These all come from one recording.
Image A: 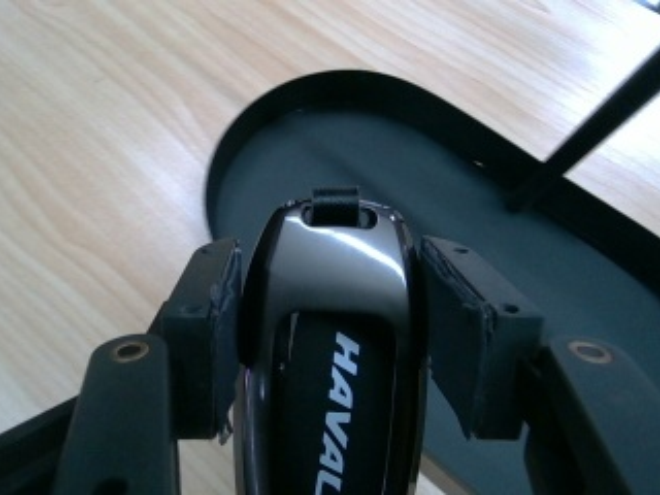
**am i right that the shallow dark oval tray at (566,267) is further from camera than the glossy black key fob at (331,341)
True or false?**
True

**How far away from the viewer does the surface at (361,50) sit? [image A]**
305 mm

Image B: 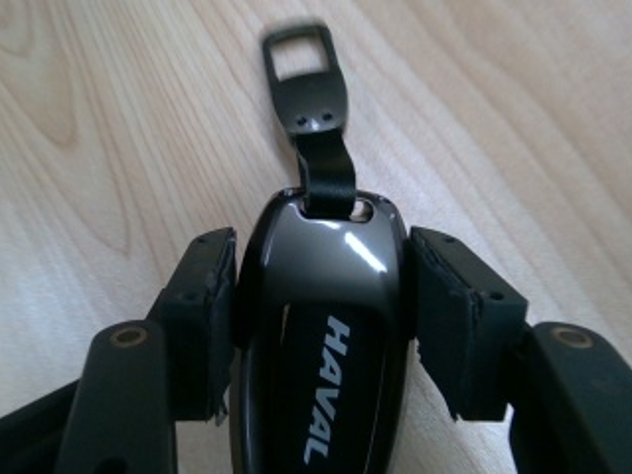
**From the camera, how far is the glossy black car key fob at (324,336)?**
86 mm

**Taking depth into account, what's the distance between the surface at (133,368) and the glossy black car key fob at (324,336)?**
38 mm

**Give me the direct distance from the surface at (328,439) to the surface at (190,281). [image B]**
42 mm

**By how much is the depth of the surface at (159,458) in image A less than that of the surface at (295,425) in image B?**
37 mm

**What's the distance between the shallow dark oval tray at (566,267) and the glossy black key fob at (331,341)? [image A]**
215 mm

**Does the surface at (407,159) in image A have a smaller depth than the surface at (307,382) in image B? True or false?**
False

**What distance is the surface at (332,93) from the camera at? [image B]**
121 mm

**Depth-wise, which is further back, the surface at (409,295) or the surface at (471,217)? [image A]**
The surface at (471,217)

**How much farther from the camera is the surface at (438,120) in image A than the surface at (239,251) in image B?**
146 mm

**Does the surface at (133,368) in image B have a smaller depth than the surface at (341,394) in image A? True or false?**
True

